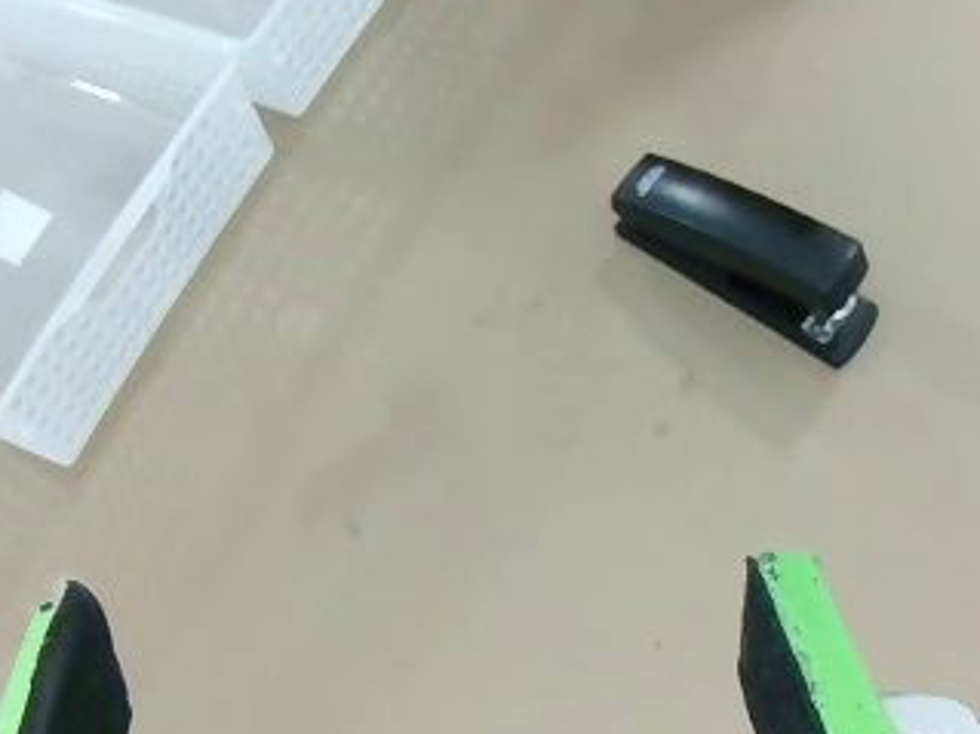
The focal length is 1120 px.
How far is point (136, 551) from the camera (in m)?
0.48
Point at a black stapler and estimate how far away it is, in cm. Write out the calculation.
Pixel: (766, 259)
Edges: (630, 172), (874, 321)
Size in the image = √((874 - 630)² + (321 - 172)²) = 286 px
Real size ≈ 11.8 cm
Distance = focal length × real size / size in the image = 1120 × 11.8 / 286 = 46.2 cm
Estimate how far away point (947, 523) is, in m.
0.41
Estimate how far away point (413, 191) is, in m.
0.53
